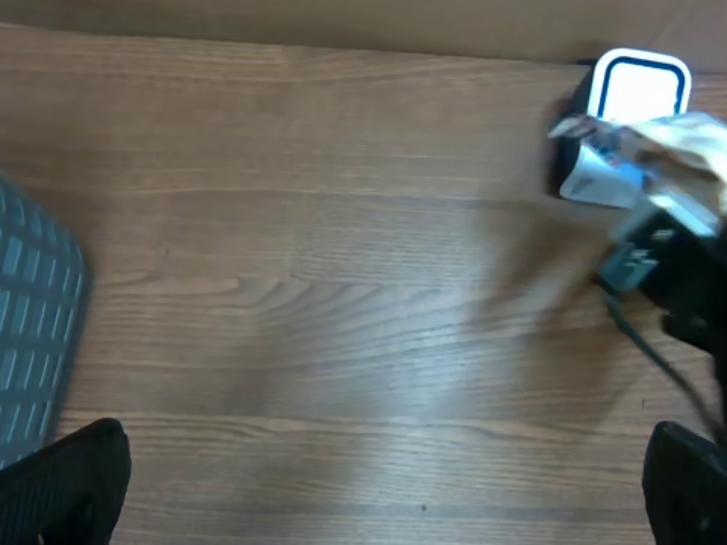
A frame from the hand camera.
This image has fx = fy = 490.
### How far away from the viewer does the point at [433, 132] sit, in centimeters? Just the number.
50.3

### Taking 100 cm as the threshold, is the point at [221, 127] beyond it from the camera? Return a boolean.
false

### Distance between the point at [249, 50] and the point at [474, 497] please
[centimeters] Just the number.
49.1

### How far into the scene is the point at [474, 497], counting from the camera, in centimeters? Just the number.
42.6

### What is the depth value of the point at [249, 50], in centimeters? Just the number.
51.9

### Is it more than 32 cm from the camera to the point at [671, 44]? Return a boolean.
true

